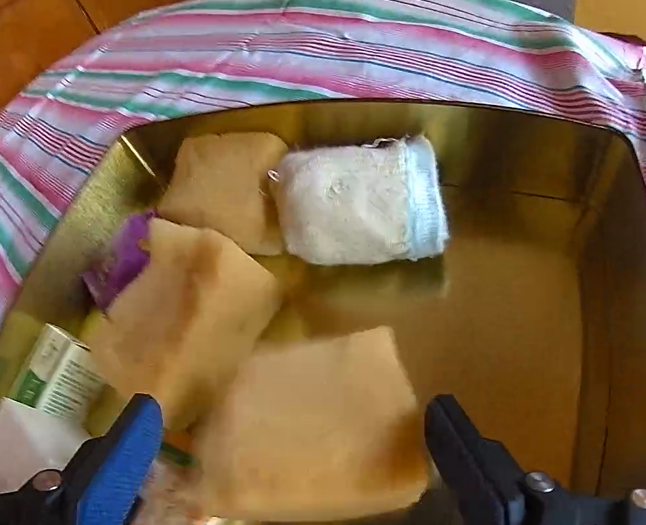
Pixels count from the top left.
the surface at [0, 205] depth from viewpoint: 0.312 m
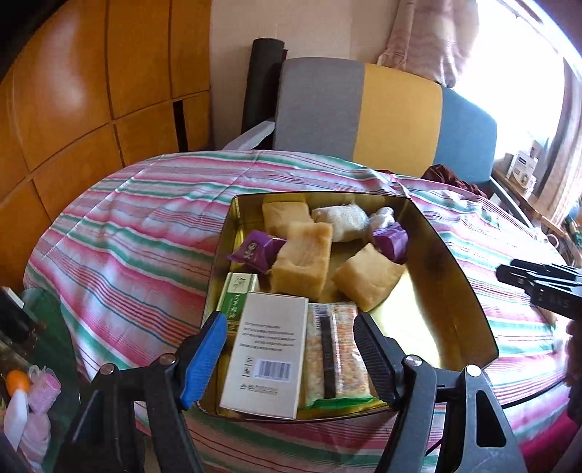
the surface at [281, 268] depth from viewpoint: 0.223 m
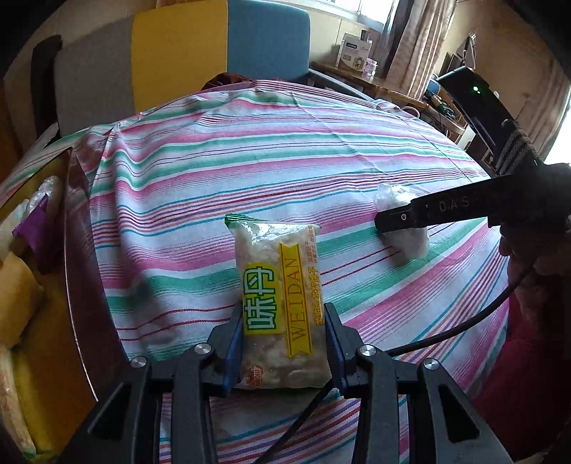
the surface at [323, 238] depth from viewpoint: 0.174 m
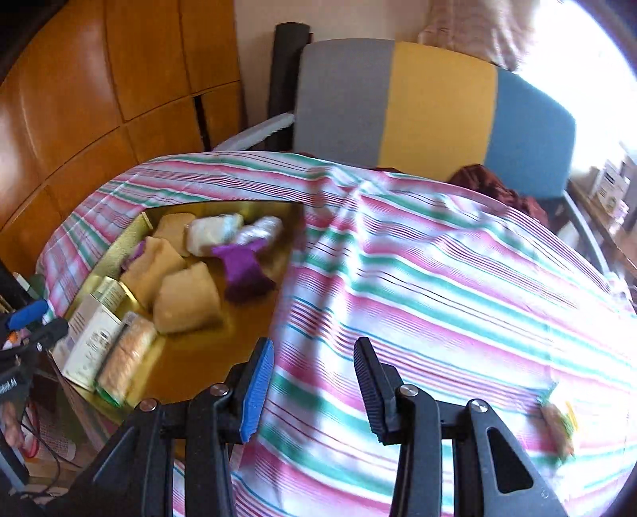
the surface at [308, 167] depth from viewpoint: 0.440 m
